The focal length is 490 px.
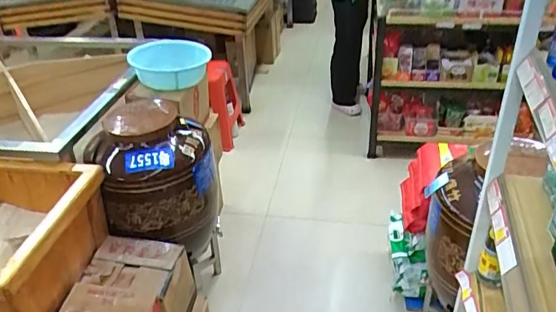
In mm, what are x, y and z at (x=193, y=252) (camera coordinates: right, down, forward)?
(-308, 352, 1795)

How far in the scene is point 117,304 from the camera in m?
1.341

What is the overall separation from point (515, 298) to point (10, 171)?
1418mm

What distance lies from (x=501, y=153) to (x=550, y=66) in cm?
29.3

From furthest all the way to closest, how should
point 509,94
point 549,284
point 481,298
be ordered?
1. point 481,298
2. point 509,94
3. point 549,284

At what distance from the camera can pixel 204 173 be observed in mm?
1688

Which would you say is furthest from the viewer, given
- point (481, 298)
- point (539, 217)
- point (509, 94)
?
point (481, 298)

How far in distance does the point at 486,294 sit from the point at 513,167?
0.408 m

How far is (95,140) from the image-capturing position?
5.321 feet

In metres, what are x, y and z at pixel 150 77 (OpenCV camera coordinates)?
(-0.497, -0.307, 1.917)

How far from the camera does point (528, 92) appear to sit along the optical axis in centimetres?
97.0

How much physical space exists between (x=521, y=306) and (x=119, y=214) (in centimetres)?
115.1

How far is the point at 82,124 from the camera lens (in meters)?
2.000

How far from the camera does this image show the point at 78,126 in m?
2.023

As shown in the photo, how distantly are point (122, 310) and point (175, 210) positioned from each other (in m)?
0.351

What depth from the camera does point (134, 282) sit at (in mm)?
1463

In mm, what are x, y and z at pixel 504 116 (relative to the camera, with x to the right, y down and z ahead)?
(534, -94, 1162)

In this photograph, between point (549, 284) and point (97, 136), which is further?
point (97, 136)

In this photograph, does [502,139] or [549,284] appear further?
[502,139]

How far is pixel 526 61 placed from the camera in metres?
1.065

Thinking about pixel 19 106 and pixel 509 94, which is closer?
pixel 509 94

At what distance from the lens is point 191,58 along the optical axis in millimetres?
2412

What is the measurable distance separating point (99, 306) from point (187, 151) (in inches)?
22.23
